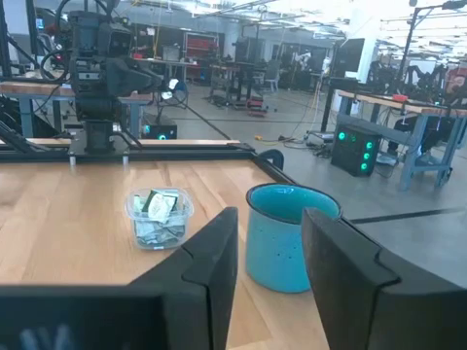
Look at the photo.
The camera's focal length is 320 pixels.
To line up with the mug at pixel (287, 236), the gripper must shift right.
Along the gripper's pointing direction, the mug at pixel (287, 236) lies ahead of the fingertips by 19 centimeters.
